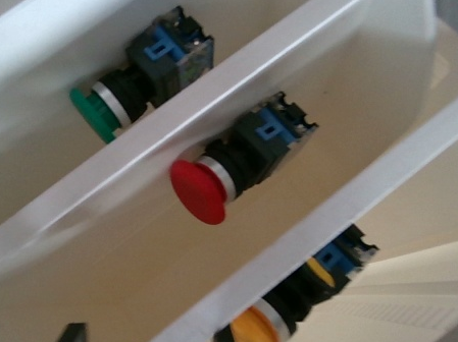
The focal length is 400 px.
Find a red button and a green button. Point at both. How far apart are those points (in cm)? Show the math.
Red button: at (199, 190), depth ≈ 19.0 cm
Green button: at (98, 113), depth ≈ 20.4 cm
Offset across the image ≈ 6.5 cm
Depth offset = 20.4 - 19.0 = 1.4 cm
Total distance = √(offset across the image² + depth offset²) = √(6.5² + 1.4²) = 6.6 cm
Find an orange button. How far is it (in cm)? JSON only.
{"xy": [273, 324], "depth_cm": 15.6}
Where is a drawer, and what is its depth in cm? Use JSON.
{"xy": [418, 240], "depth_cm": 29.3}
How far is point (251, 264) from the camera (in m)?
0.133
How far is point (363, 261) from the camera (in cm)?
17.3
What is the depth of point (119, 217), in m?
0.208
